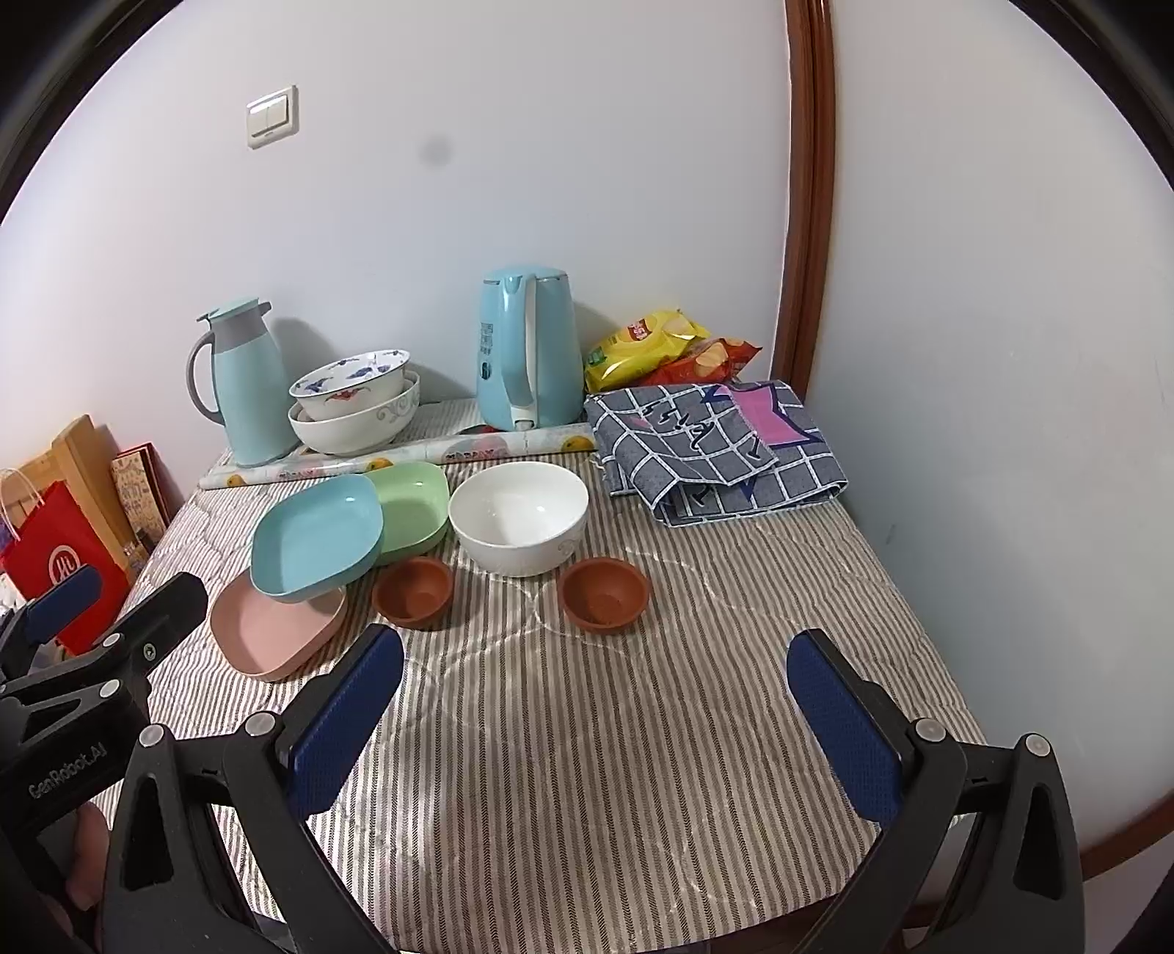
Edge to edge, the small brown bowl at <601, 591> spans 7.2 centimeters.
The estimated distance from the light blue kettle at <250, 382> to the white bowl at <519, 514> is 45.0 centimeters.
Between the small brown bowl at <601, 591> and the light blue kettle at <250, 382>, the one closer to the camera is the small brown bowl.
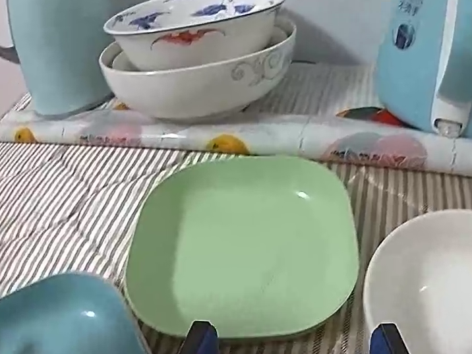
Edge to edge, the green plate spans 14.4 centimeters.
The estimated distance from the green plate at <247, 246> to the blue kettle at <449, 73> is 18.9 centimeters.
